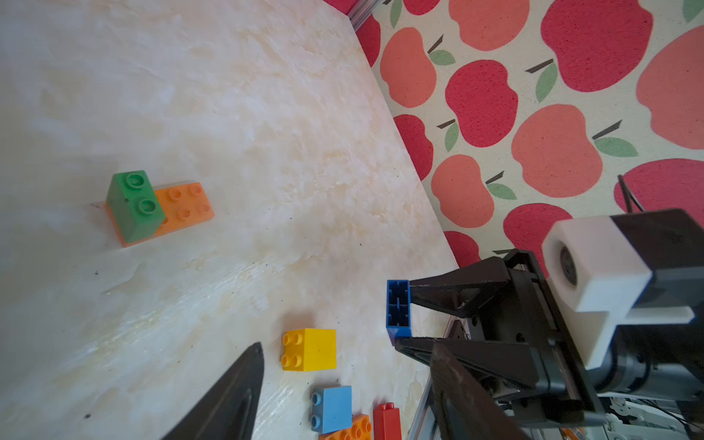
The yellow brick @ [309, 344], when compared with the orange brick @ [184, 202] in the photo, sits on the right.
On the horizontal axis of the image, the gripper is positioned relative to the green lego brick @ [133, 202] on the right.
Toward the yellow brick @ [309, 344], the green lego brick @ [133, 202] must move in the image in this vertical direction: down.
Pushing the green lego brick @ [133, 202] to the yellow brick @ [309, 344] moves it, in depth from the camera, farther
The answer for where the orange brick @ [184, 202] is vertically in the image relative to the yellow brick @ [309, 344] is up.
